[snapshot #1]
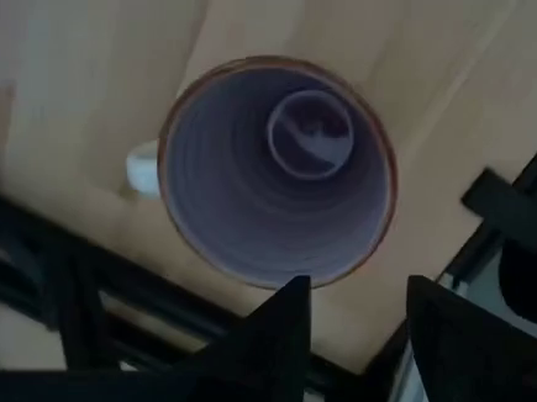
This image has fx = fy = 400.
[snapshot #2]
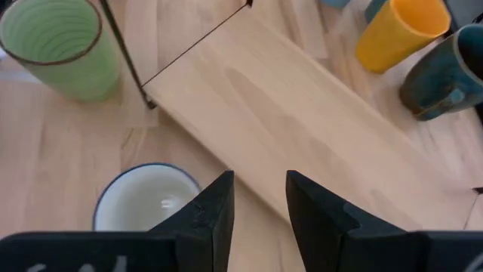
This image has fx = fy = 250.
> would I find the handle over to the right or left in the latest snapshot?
right
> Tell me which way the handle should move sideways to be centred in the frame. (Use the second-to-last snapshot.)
right
